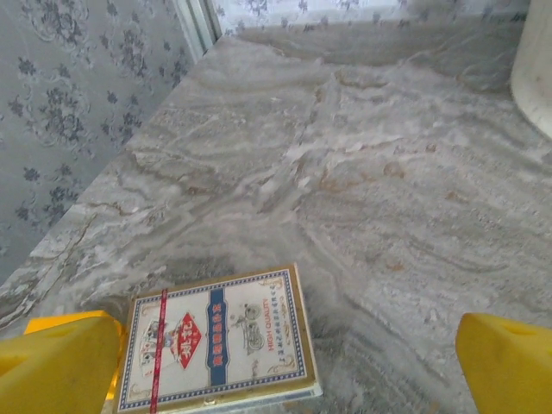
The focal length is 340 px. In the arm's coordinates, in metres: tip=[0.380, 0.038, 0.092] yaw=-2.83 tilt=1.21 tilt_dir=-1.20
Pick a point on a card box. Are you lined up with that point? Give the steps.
Card box: at (216, 341)
Going straight down, the gripper lands at: (305, 392)
Gap right in the image ~ -0.040 m
Gap up in the image ~ 0.023 m
Image right, in the arm's axes = (cos(yaw), sin(yaw)) = (cos(-2.83), sin(-2.83)) = (-0.952, -0.307)
Image up, in the arm's axes = (-sin(yaw), cos(yaw)) = (0.307, -0.952)
Move = gap right * image right + gap up * image up = -0.040 * (-0.952, -0.307) + 0.023 * (0.307, -0.952) = (0.045, -0.010) m
Goal = tip + move = (0.380, 0.038) + (0.045, -0.010) = (0.425, 0.028) m
Length of the move = sqrt(0.045**2 + (-0.010)**2) = 0.046 m
Lined up (within 0.02 m)? 0.046 >= 0.02, so no
